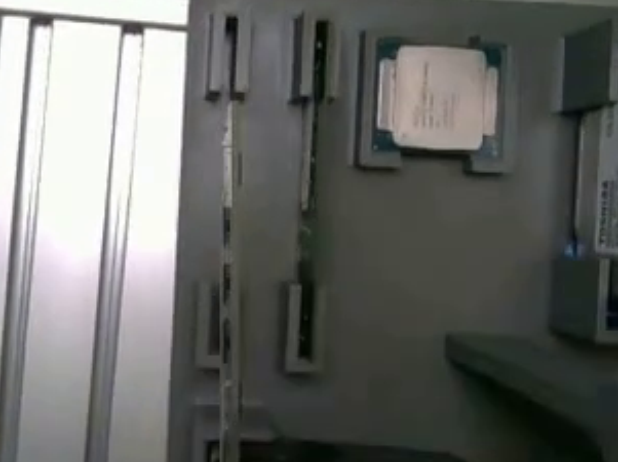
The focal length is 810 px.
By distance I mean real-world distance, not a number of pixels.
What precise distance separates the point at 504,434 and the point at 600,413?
0.134 metres

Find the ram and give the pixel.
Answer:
[224,321]

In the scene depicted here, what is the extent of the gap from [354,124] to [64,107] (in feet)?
0.410

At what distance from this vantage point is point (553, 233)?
372 mm

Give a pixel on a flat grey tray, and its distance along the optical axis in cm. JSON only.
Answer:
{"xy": [399, 257], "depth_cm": 35.9}

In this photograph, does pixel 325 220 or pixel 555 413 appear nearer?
pixel 555 413

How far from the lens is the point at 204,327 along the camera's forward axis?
1.073 ft

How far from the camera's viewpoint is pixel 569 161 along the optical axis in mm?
373

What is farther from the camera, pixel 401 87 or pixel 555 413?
pixel 401 87

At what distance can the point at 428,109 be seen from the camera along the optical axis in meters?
0.347

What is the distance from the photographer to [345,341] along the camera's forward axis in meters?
0.355

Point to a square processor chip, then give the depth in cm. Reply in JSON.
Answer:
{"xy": [436, 101], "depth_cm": 34.7}

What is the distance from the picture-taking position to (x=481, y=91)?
351mm

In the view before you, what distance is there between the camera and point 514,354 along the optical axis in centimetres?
32.0

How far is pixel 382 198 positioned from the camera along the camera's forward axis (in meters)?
0.357

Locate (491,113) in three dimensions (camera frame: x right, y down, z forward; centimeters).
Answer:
(7.5, -4.9, 35.3)

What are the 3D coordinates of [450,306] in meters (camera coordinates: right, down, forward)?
(0.060, 0.033, 0.364)

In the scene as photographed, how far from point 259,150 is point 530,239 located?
0.406ft

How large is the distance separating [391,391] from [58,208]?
16.4 cm

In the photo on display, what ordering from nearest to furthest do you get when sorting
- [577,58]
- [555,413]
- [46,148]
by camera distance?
[555,413]
[46,148]
[577,58]
